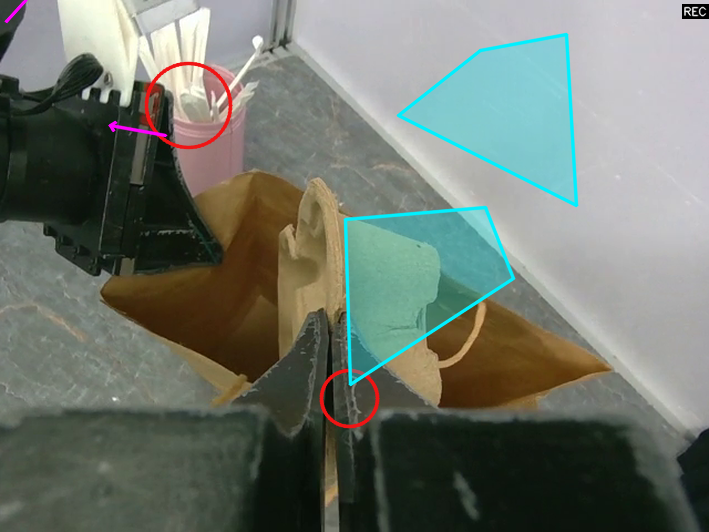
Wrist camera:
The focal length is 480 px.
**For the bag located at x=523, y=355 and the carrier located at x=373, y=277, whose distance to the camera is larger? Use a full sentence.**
Comparing how far the bag located at x=523, y=355 and the carrier located at x=373, y=277 are from the camera, the farther is the bag.

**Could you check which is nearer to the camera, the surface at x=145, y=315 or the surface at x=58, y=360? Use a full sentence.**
Of the surface at x=145, y=315 and the surface at x=58, y=360, the camera is closer to the surface at x=145, y=315.

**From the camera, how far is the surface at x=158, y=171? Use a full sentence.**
From the look of it, the surface at x=158, y=171 is 259 mm from the camera.

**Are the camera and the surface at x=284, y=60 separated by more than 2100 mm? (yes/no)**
No.

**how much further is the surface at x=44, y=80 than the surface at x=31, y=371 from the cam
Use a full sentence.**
The extra depth of the surface at x=44, y=80 over the surface at x=31, y=371 is 161 mm.

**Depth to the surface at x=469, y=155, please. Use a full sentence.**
From where the picture was taken, the surface at x=469, y=155 is about 725 mm away.

